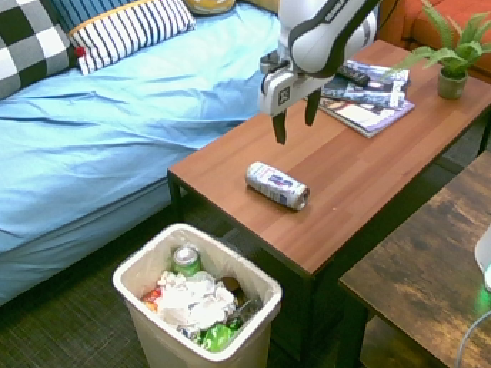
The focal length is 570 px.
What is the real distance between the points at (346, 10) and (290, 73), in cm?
23.8
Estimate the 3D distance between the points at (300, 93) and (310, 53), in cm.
21.5
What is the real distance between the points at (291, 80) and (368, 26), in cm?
18.4
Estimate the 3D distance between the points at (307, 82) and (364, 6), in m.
0.302
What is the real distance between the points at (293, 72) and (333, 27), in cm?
20.9
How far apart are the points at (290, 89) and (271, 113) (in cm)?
6.0
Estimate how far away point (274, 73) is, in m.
1.025
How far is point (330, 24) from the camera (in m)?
0.859
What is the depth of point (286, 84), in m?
1.045
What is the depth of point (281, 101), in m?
1.058
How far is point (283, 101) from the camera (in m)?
1.061
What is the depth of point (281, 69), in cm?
103.6
